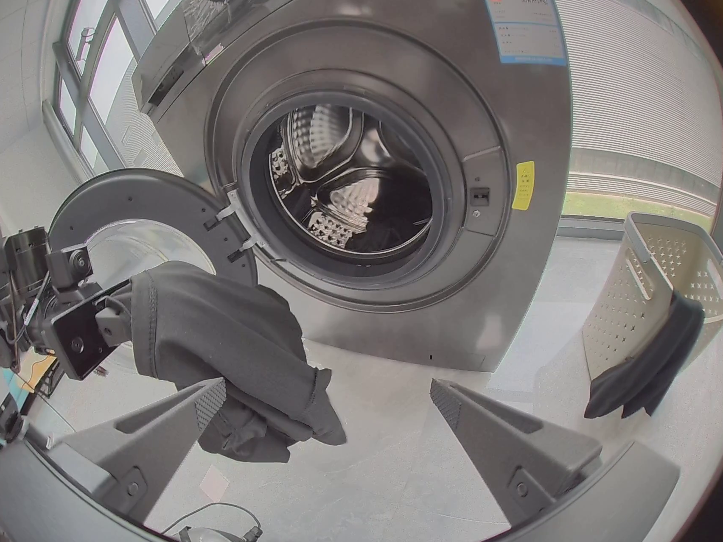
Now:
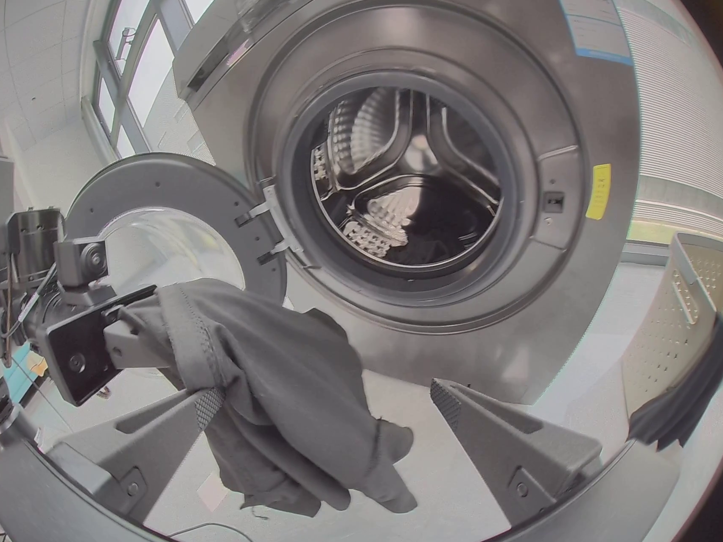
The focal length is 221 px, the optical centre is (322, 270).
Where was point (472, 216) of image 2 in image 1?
[427, 202]
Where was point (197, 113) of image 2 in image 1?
[159, 125]
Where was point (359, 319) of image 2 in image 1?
[325, 303]
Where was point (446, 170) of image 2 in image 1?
[399, 162]
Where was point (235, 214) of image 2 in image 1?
[203, 219]
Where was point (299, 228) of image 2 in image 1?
[262, 226]
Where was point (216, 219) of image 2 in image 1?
[186, 225]
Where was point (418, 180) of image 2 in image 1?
[374, 172]
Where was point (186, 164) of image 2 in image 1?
[154, 178]
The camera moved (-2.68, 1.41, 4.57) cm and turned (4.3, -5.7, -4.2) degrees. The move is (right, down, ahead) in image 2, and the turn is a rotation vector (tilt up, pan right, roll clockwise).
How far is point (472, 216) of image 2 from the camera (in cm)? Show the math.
Match in image 1: (427, 202)
Lens distortion: too large to triangulate
Depth by eye ≈ 46.4 cm
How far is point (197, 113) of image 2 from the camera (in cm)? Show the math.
Match in image 1: (159, 125)
Lens distortion: too large to triangulate
Depth by eye ≈ 30.5 cm
